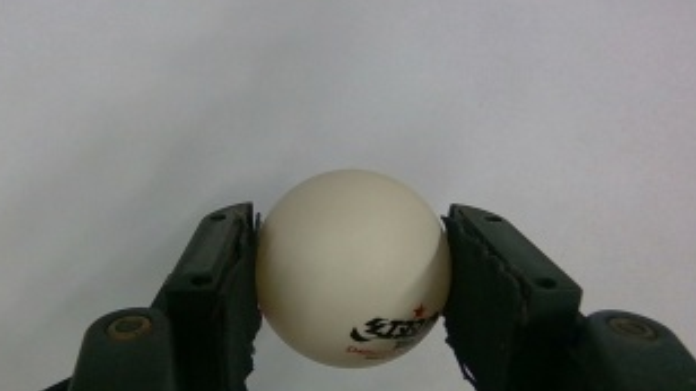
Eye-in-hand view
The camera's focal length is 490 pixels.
lens-to-white ball distance ... 7.7 centimeters
the white ball width across ... 3.3 centimeters
